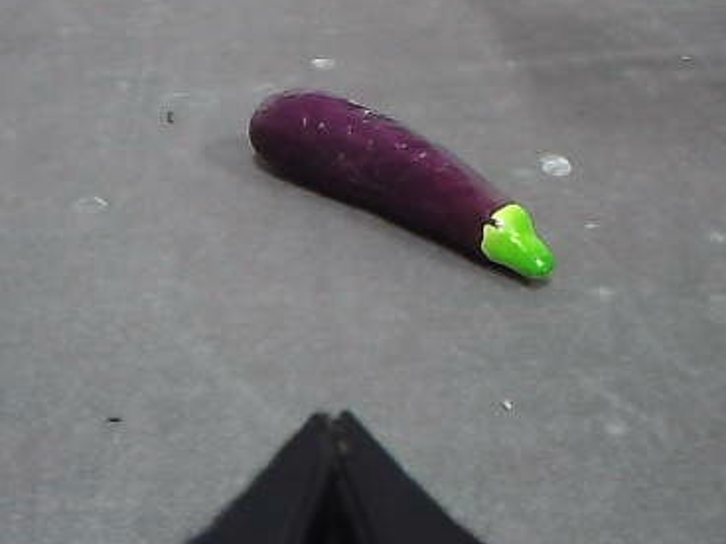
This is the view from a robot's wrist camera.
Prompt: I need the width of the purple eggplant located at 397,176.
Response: about 4.0 centimeters

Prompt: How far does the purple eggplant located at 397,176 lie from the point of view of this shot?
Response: about 39.4 centimeters

